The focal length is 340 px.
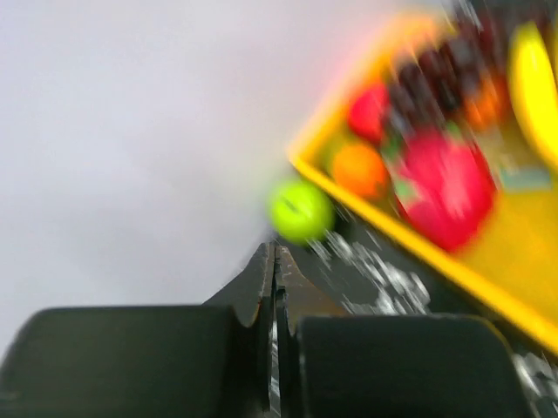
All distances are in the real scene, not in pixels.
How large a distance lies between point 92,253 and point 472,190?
0.368m

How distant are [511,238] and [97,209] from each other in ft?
1.333

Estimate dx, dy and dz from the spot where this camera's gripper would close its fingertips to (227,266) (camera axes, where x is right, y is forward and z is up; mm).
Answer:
(-71, 327, -56)

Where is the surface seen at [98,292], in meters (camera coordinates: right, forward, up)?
(-0.200, 0.370, -0.088)

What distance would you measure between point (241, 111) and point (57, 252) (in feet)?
0.750

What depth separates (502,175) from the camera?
0.355 m

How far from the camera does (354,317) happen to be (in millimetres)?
35

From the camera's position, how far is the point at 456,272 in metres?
0.296

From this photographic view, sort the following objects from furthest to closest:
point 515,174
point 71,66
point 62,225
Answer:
point 515,174 → point 62,225 → point 71,66

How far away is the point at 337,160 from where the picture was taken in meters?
0.397

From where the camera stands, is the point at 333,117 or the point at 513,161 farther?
the point at 333,117

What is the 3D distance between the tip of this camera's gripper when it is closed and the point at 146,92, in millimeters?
224

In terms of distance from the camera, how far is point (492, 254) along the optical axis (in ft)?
1.110

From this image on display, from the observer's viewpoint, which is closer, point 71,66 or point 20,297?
point 71,66

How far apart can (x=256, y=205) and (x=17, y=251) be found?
25.5 cm

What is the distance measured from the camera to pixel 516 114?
314 mm

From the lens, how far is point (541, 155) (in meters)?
0.307

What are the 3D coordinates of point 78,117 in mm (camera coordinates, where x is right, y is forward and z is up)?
(-164, 274, 77)

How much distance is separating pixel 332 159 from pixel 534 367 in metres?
0.279

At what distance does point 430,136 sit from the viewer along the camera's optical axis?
338 mm

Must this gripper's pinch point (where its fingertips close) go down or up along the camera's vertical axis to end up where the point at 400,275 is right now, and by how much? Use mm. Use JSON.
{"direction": "down", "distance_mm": 52}

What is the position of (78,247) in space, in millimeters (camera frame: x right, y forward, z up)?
(-198, 330, -35)

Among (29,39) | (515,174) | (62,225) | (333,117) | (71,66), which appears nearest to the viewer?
(29,39)

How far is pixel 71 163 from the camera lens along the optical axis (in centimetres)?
28.8

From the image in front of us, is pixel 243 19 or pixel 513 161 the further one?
pixel 513 161

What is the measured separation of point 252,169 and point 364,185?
134 mm

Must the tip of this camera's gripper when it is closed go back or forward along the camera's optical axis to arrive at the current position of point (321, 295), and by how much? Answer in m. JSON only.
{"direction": "back", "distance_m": 0.054}
